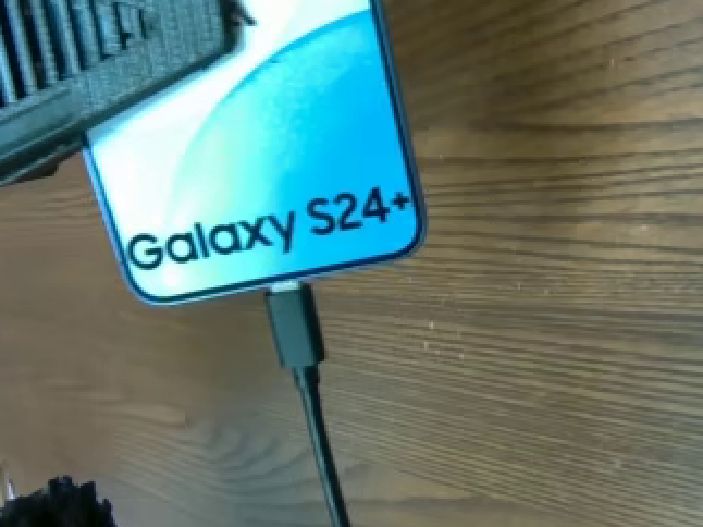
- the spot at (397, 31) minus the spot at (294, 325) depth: 112 mm
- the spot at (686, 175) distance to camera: 211 mm
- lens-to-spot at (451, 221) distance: 289 mm
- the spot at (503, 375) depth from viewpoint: 286 mm
